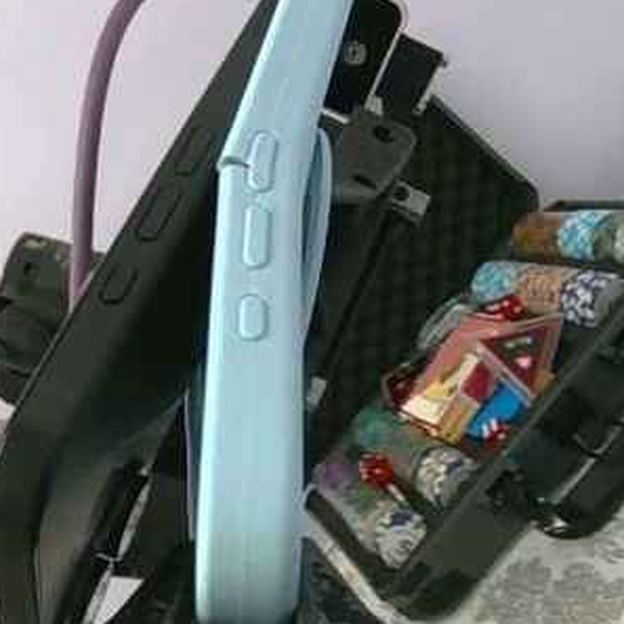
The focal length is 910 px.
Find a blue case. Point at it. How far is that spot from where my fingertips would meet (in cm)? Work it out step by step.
Where the fingertips would meet: pixel (245, 553), depth ≈ 14.9 cm
Blue case: pixel (255, 347), depth ≈ 12.8 cm
Ahead = object depth - fingertip depth = 12.8 - 14.9 = -2.1 cm
Right of the fingertips ≈ 0.2 cm
Down from the fingertips ≈ -3.1 cm
Distance = sqrt(ahead^2 + right^2 + down^2) = sqrt((-2.1)^2 + 0.2^2 + (-3.1)^2) = 3.7 cm
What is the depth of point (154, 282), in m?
0.136
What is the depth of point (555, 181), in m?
0.833
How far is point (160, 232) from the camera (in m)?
0.140
